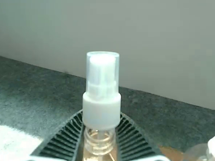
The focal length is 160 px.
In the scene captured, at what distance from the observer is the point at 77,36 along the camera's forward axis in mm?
297

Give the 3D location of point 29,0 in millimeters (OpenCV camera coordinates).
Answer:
(-135, -140, 288)

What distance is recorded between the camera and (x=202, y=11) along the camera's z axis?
209mm

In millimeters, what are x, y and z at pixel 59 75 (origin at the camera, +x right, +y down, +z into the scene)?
(-102, -10, 346)

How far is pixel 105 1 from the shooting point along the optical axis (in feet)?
0.801

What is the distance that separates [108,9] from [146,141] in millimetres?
218

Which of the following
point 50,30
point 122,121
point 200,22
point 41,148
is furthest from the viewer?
point 50,30

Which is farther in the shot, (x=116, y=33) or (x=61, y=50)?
(x=61, y=50)

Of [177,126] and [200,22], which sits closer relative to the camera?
[200,22]

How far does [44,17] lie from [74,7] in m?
0.068

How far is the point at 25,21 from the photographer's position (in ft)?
1.047

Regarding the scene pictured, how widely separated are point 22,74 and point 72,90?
0.118 metres

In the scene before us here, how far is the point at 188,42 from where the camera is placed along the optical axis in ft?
0.775

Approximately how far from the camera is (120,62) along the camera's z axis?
0.297 meters

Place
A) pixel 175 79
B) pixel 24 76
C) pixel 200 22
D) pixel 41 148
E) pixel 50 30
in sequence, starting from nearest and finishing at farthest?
1. pixel 41 148
2. pixel 200 22
3. pixel 175 79
4. pixel 50 30
5. pixel 24 76

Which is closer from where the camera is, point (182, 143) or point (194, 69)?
point (182, 143)

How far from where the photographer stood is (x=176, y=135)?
24.1 centimetres

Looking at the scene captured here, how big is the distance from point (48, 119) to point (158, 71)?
7.69 inches

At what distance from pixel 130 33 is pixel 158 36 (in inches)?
1.68

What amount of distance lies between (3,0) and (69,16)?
0.138 m

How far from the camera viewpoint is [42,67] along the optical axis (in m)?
0.374

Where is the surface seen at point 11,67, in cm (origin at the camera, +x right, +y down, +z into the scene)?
(-20.8, -2.8, 36.2)

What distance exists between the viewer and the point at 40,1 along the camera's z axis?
11.15 inches
